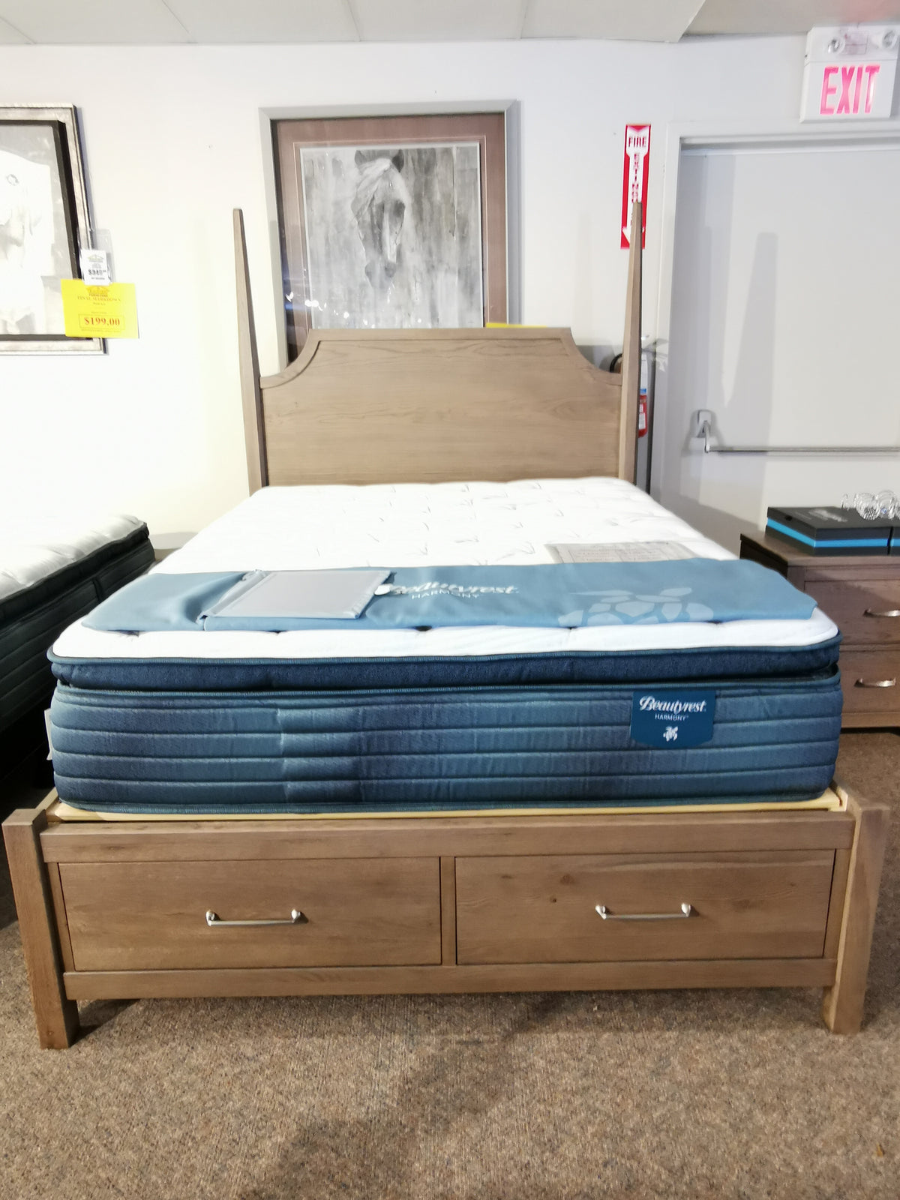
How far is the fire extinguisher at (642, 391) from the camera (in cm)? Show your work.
Opposite edges: (614, 355), (647, 433)
Physical span ≈ 29.5 cm
Apparent span = sqrt((647 - 614)^2 + (433 - 355)^2) = 85 px
Focal length ≈ 800 px
Depth = focal length * physical span / apparent span = 800 * 29.5 / 85 = 277.6 cm
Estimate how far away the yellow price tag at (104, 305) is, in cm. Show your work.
Opposite edges: (63, 309), (136, 309)
Physical span ≈ 25.1 cm
Apparent span = 136 - 63 = 73 px
Depth = focal length * physical span / apparent span = 800 * 25.1 / 73 = 275.1 cm
